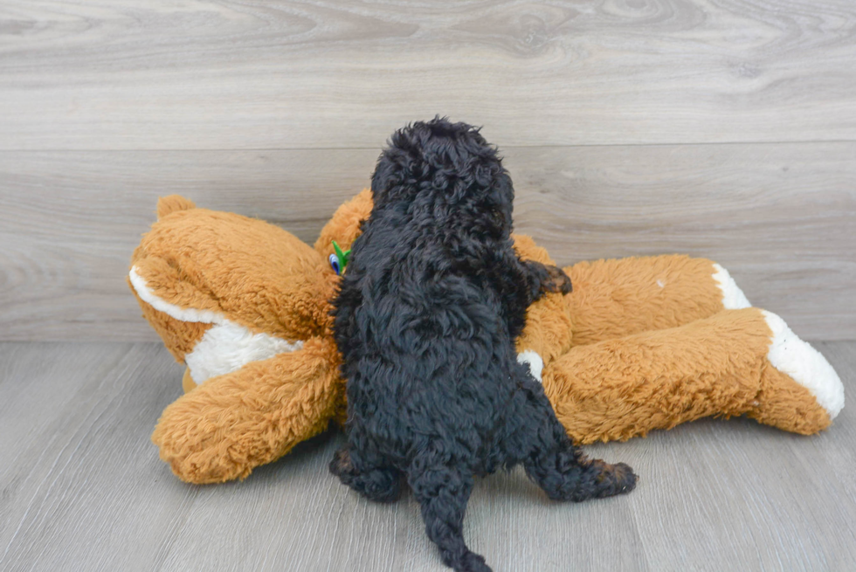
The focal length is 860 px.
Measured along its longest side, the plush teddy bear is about 53.0 centimetres.
